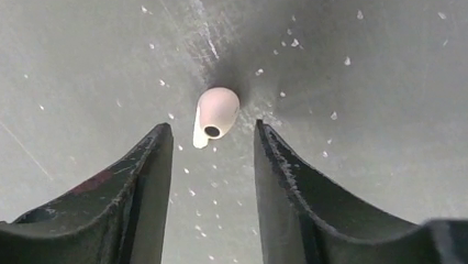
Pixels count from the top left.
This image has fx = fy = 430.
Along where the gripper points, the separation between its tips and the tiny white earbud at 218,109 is 1 cm.
